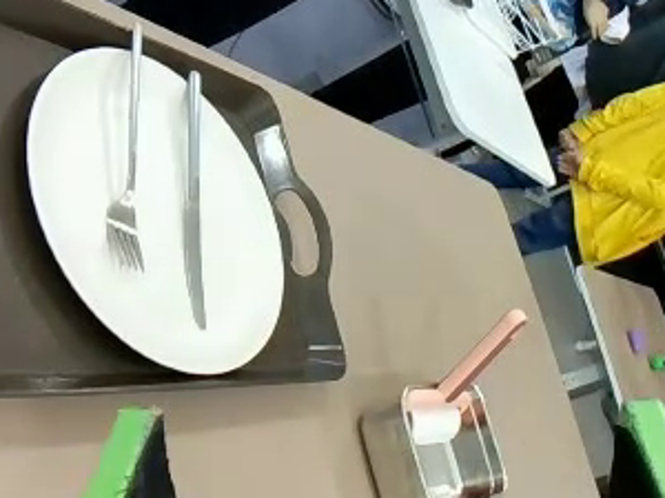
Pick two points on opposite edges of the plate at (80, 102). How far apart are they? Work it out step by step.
True span ≈ 24.9 cm
Edges: (67, 61), (242, 361)
Span in pixels = √((242 - 67)² + (361 - 61)²) = 347 px
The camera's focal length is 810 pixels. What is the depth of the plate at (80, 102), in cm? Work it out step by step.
Distance from the camera = focal length · true span / span in pixels = 810 · 24.9 / 347 = 58.1 cm
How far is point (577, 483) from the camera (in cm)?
112.9
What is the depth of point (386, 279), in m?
0.87
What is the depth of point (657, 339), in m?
2.57
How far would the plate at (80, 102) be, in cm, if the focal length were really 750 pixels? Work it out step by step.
Distance from the camera = focal length · true span / span in pixels = 750 · 24.9 / 347 = 53.8 cm
